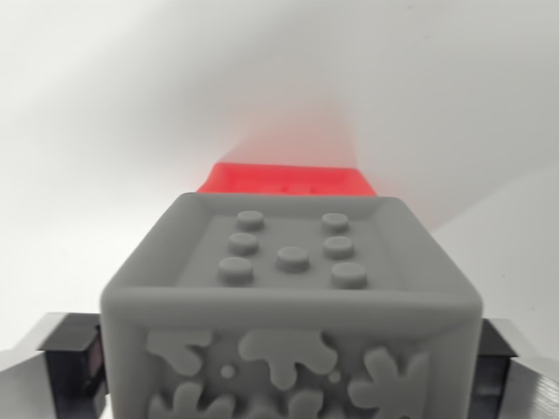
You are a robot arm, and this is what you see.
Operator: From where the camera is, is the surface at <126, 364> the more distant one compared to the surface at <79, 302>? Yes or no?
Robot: no
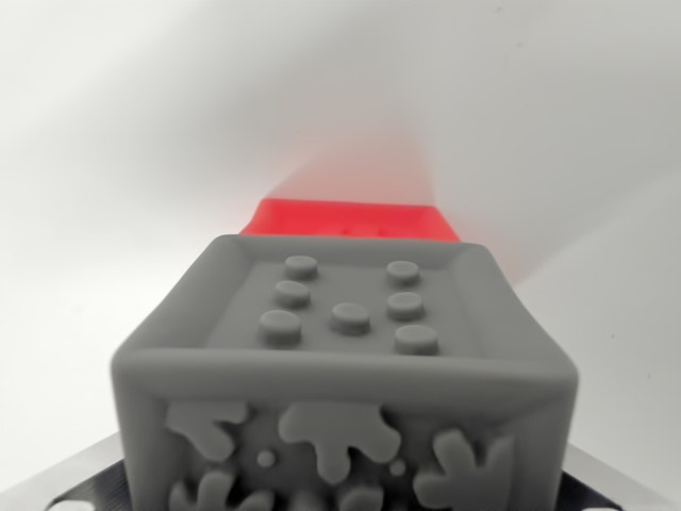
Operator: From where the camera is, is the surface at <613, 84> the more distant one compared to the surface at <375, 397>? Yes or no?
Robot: yes
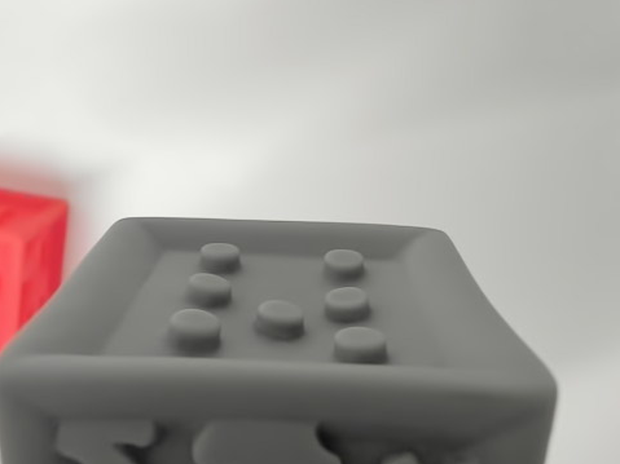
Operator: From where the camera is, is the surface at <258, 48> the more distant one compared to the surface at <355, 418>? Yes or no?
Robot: yes
